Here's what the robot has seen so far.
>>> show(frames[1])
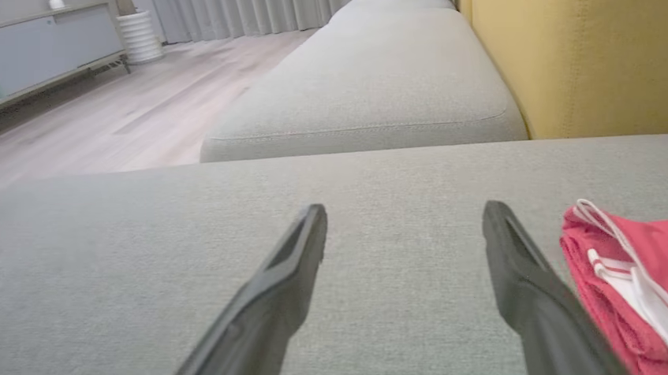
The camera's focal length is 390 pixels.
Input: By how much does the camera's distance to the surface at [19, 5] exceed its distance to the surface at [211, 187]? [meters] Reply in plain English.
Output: Estimated 2.250 m.
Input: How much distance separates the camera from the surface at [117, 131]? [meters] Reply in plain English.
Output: Close to 1.922 m.
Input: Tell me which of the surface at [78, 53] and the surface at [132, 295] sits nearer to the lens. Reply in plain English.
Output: It's the surface at [132, 295].
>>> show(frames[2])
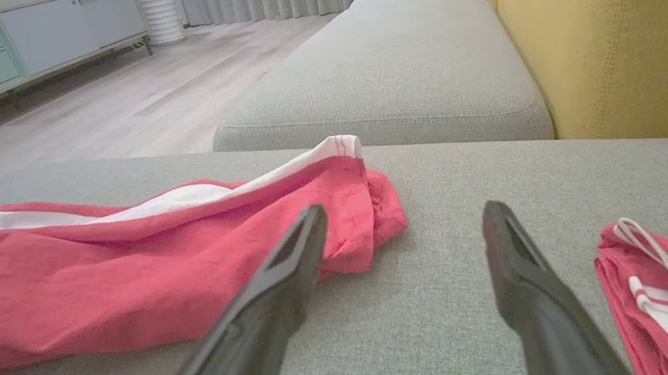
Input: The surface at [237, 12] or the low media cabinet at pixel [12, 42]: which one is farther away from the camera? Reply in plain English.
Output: I think the surface at [237, 12].
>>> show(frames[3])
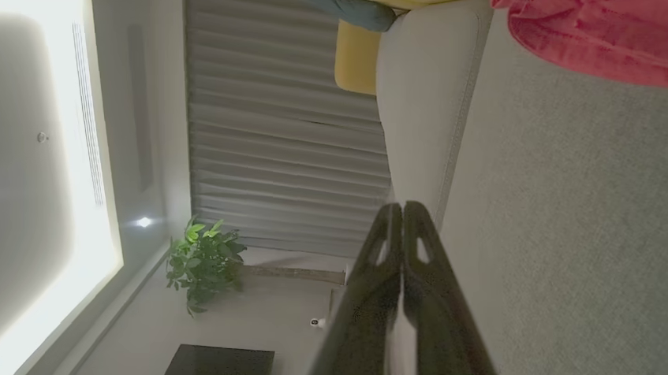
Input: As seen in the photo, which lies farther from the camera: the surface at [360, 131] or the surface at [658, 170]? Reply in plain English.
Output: The surface at [360, 131], I'd say.
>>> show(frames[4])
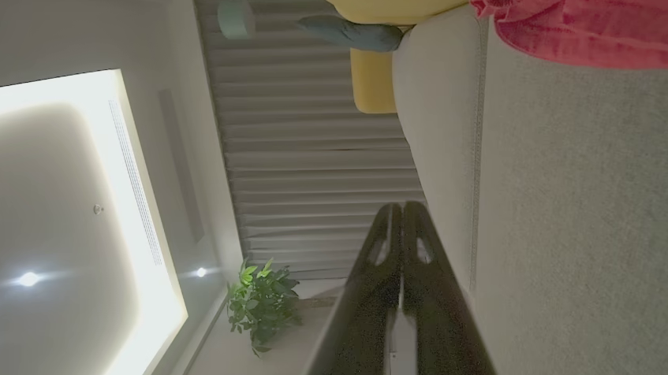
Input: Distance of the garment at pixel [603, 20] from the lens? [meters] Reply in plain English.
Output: Maybe 0.144 m.
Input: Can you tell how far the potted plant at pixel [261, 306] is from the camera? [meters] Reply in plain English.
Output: It's about 3.750 m away.
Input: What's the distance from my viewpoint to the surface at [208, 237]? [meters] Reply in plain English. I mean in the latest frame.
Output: About 4.579 m from the camera.
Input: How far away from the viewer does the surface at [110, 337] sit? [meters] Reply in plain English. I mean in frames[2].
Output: It's roughly 0.216 m from the lens.
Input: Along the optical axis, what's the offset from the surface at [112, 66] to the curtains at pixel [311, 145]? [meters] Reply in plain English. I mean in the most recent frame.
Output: The gap is 0.980 m.
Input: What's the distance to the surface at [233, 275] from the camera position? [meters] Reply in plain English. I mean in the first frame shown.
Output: Roughly 0.289 m.
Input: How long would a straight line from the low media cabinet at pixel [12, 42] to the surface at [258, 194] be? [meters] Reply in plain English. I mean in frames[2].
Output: roughly 2.563 m
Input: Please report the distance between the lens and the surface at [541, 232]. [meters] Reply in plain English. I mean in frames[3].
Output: It's 0.216 m away.
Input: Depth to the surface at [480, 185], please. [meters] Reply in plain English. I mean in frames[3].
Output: That's 0.323 m.
